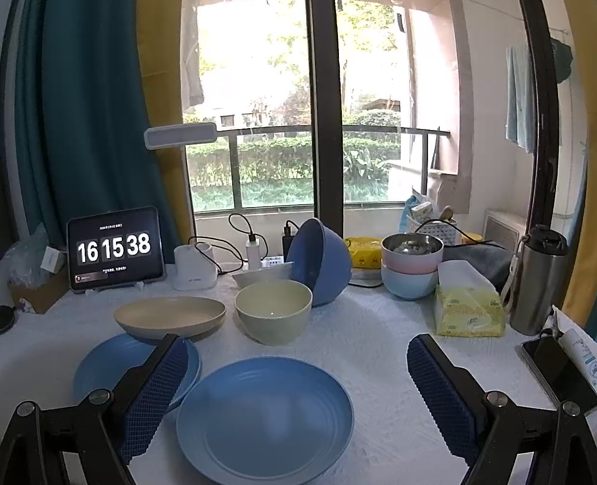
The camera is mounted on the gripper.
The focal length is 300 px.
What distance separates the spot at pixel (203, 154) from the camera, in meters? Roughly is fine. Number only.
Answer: 2.08
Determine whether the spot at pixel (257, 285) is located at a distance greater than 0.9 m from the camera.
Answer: No.
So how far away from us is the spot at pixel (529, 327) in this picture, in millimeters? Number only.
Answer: 367
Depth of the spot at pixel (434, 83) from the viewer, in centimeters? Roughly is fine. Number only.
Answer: 212
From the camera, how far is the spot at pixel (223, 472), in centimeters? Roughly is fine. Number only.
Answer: 22
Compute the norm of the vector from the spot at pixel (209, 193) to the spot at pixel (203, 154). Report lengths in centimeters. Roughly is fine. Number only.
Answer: 30
